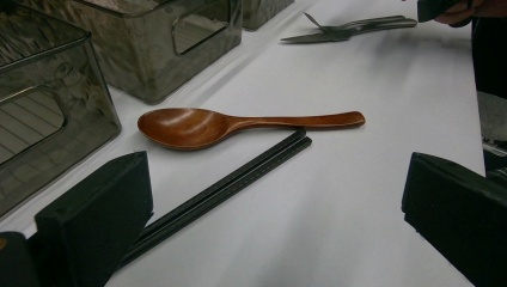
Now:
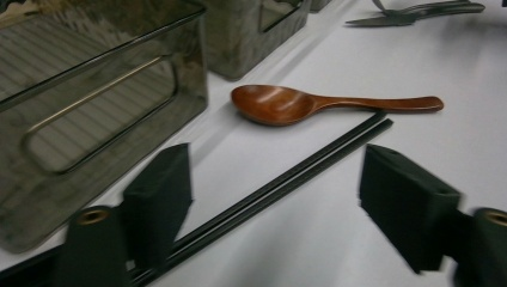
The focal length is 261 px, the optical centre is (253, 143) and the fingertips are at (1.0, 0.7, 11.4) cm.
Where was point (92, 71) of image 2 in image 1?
out of view
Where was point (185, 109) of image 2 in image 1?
[93, 137]
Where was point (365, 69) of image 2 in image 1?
[294, 86]
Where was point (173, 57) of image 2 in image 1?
[54, 87]
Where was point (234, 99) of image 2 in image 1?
[142, 125]
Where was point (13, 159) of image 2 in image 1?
out of view
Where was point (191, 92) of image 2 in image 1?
[100, 119]
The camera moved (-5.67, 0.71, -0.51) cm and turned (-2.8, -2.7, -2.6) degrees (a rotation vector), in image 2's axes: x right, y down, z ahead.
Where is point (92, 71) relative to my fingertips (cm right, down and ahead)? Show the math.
Same point in image 1: out of view, so can't triangulate
Estimated depth: about 11.5 cm
Right of the camera = (x - centre x) * depth / focal length = (92 - 253) * 11.5 / 261 = -7.1 cm
Down from the camera = (y - centre y) * depth / focal length = (71 - 143) * 11.5 / 261 = -3.2 cm
From the fingertips = (right, down, depth) - fingertips = (-7.1, -3.2, 11.5) - (1.0, 0.7, 11.4) = (-8.1, -3.9, 0.1) cm
Between the fingers? no
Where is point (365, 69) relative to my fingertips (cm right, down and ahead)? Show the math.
Same point in image 1: (294, 86)
Lens distortion: small
Without the rotation = (294, 86) rotated by (2.8, 2.7, 2.6) degrees = (310, 74)
Disparity in x = 310 - 365 = -55 px
Pixels from centre = 310 - 253 = 57 px
Depth = (focal length * move right - pixels from centre * move ahead) / disparity = (261 * (-5.67) - 57 * (-0.51)) / (-55) = (-1479.87 - (-29.07)) / (-55) = -1450.8 / (-55) = 26.4 cm
Right of the camera = (x - centre x) * depth / focal length = (365 - 253) * 26.4 / 261 = 11.3 cm
Down from the camera = (y - centre y) * depth / focal length = (69 - 143) * 26.4 / 261 = -7.5 cm
From the fingertips = (right, down, depth) - fingertips = (11.3, -7.5, 26.4) - (1.0, 0.7, 11.4) = (10.3, -8.2, 15.0) cm
Between the fingers? no
